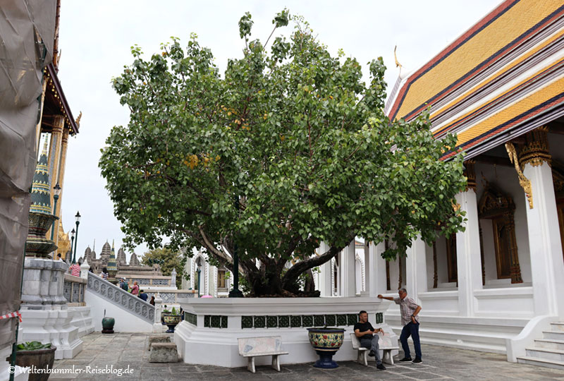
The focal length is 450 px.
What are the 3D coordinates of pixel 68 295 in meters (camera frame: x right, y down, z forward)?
(-6.94, 3.39, 14.70)

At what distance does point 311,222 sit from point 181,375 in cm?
342

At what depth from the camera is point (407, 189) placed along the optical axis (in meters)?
8.61

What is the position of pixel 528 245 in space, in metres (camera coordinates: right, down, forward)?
(7.55, 1.67, 13.89)

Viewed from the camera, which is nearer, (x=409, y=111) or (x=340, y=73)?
(x=340, y=73)

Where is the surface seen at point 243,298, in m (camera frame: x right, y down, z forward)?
(-0.77, 2.17, 9.14)

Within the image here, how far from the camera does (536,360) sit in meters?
8.98

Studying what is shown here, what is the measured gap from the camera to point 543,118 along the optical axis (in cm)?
957

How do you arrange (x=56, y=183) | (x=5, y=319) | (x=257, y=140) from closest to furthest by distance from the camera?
1. (x=5, y=319)
2. (x=257, y=140)
3. (x=56, y=183)

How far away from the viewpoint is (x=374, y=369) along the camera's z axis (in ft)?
27.9

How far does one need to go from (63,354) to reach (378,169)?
24.4 ft

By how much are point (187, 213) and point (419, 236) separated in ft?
28.1

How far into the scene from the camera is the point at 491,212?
49.5ft

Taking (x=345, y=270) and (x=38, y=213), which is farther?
(x=345, y=270)

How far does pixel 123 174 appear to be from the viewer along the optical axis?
29.5 feet

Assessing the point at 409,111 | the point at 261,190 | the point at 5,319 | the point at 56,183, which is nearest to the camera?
the point at 5,319

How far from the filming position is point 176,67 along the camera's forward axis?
31.6 feet

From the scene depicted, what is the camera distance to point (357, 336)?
8.92m

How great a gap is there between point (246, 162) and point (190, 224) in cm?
211

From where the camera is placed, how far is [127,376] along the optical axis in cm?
764

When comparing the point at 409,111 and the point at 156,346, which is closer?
the point at 156,346

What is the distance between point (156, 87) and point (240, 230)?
3.80m

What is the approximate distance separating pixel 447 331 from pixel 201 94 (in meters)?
9.26
